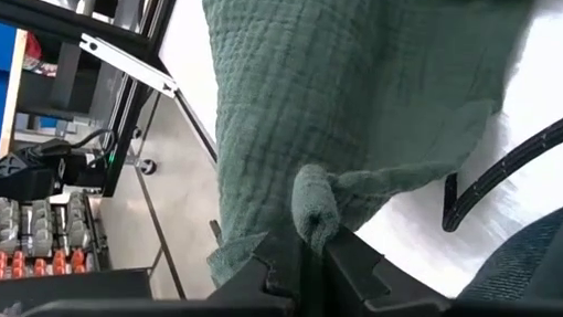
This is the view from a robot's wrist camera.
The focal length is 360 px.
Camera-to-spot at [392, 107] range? 180 millimeters
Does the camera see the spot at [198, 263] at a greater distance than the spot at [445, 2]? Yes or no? yes
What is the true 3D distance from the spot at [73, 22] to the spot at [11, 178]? 265 millimeters
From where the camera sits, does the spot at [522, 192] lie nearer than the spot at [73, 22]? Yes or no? yes
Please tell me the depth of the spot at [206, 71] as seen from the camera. 412 millimeters
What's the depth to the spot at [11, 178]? 538 millimeters
